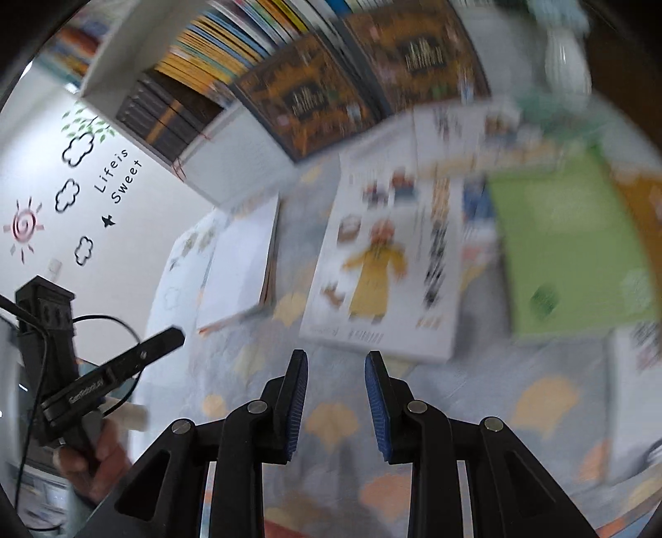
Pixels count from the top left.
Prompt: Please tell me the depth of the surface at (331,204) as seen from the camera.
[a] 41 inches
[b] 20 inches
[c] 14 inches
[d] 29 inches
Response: c

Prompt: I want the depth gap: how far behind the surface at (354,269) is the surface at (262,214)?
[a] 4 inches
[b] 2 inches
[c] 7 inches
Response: c

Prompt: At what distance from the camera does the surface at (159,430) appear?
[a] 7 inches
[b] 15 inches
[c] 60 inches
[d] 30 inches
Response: b

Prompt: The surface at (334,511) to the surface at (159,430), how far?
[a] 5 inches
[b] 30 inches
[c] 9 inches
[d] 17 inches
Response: d

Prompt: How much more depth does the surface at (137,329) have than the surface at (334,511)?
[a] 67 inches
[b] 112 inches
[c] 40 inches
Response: c

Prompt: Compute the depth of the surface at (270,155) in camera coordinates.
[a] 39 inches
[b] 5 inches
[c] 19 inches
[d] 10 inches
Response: c

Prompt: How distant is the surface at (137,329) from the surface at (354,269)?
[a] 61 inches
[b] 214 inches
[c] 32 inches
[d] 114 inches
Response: a

